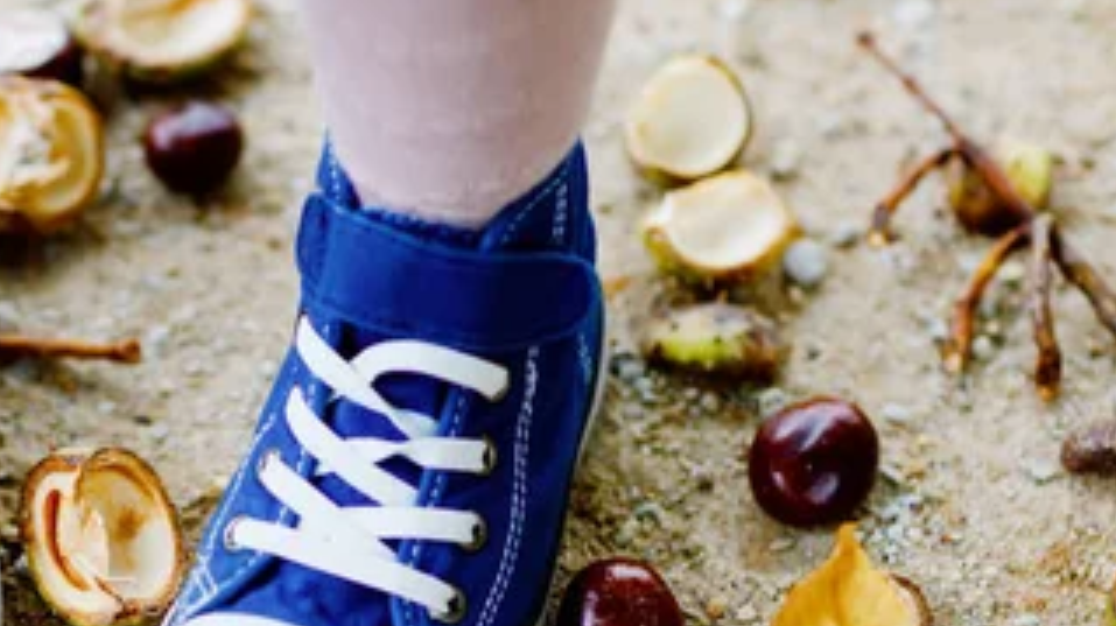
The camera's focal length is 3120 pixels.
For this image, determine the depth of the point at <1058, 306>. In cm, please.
Somewhere near 74.4 centimetres.
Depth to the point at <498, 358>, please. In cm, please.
About 61.4 centimetres from the camera.
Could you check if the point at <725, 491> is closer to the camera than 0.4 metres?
No.
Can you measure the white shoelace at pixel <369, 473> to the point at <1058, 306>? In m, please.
0.220 metres
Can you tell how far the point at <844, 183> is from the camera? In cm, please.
78.1 centimetres or so.
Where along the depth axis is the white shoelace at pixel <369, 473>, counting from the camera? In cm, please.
Somewhere near 61.8 centimetres.
